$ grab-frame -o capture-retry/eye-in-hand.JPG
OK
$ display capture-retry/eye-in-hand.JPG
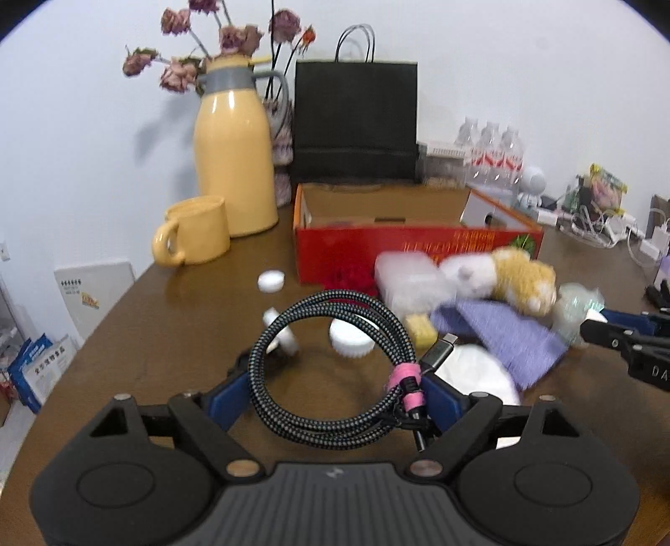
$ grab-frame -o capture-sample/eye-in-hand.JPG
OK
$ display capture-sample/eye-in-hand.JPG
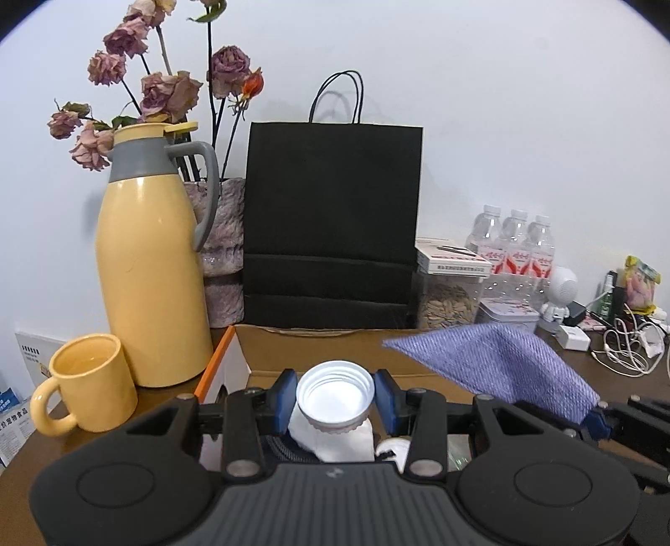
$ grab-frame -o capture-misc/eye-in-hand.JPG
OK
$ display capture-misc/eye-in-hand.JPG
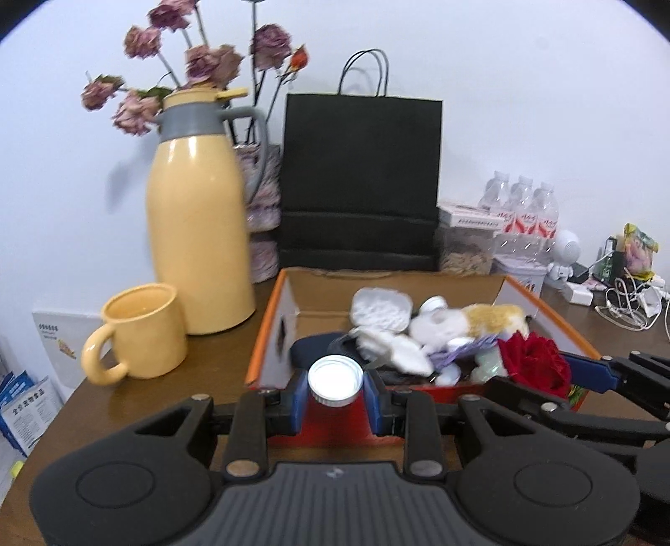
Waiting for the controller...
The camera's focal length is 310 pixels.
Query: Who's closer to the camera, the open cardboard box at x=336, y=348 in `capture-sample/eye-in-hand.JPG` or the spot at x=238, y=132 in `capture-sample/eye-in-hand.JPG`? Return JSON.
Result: {"result": "open cardboard box at x=336, y=348 in `capture-sample/eye-in-hand.JPG`"}
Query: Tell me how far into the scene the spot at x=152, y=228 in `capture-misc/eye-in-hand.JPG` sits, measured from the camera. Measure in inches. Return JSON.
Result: {"result_in": 12.9}
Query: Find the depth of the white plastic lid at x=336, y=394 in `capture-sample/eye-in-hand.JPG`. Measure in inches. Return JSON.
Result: {"result_in": 5.6}
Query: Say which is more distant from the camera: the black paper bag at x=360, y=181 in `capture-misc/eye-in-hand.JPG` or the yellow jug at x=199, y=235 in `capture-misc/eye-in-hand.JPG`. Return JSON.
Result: {"result": "black paper bag"}
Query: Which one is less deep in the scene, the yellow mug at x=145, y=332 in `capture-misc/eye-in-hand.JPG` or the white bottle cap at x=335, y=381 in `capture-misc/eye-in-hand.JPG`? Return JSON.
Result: {"result": "white bottle cap"}
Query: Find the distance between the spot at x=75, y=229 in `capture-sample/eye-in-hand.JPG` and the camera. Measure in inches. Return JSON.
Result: {"result_in": 21.0}
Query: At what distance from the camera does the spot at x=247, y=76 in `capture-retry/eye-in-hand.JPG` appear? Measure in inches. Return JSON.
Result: {"result_in": 15.5}
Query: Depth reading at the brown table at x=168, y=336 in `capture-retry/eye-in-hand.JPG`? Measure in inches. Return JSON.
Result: {"result_in": 11.1}
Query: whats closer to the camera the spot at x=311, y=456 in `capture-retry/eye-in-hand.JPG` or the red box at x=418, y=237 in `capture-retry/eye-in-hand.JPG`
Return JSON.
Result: {"result": "spot at x=311, y=456 in `capture-retry/eye-in-hand.JPG`"}
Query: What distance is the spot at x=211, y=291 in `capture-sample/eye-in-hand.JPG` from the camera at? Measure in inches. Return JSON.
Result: {"result_in": 18.5}
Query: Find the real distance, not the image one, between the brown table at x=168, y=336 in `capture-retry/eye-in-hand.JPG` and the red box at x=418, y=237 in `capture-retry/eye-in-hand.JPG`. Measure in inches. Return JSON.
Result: {"result_in": 11.3}
